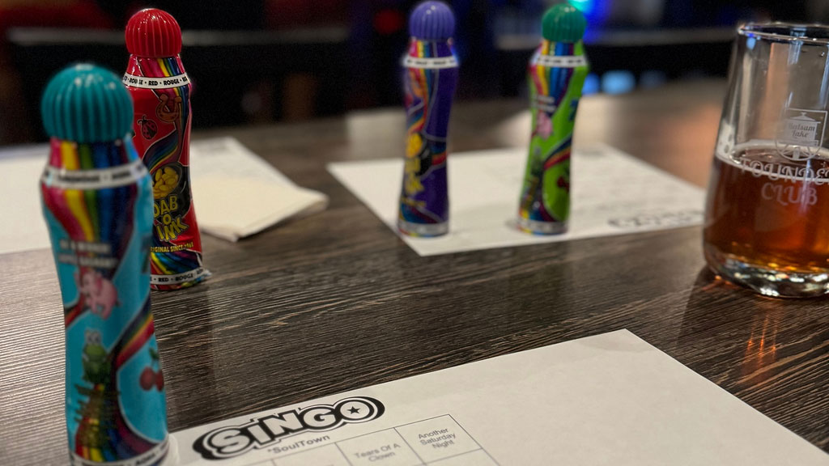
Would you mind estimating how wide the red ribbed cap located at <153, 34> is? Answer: It's about 0.028 m across.
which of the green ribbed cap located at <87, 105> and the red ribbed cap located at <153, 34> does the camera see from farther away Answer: I think the red ribbed cap.
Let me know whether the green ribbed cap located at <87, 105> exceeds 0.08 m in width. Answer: No
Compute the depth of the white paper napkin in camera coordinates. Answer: 0.749 m, roughly.
